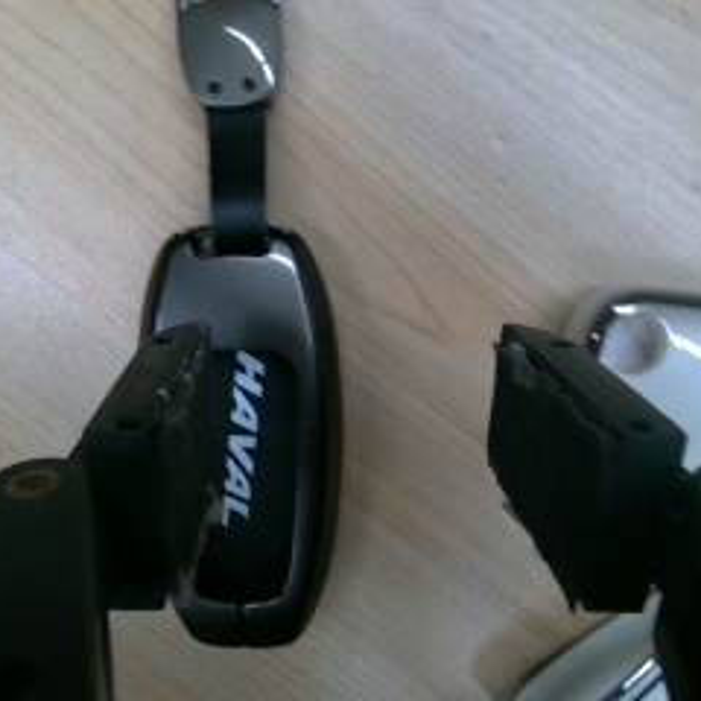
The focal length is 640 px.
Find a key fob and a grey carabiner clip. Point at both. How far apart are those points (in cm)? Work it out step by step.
Key fob: at (246, 600), depth ≈ 13.0 cm
Grey carabiner clip: at (223, 54), depth ≈ 12.5 cm
Offset across the image ≈ 11.0 cm
Depth offset = 13.0 - 12.5 = 0.5 cm
Straight-line distance = √(offset across the image² + depth offset²) = √(11.0² + 0.5²) = 11.0 cm
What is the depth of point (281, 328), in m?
0.12
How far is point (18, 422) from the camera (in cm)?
14.6
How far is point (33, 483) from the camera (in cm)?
6.9
